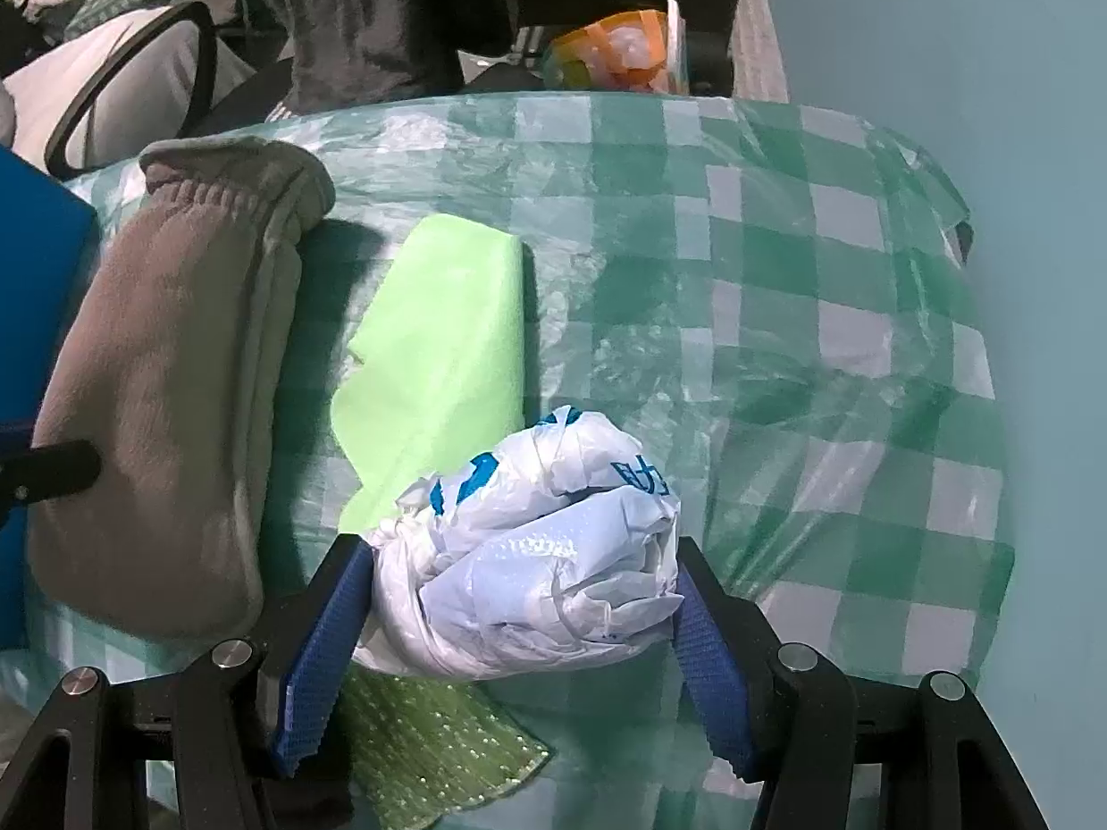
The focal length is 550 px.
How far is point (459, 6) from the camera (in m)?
0.386
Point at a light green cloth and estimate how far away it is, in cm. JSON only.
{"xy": [429, 397], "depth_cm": 20.4}
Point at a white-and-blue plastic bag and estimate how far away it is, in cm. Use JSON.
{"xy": [538, 557], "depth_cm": 9.4}
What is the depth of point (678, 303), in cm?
20.6
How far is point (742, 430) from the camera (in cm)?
19.1
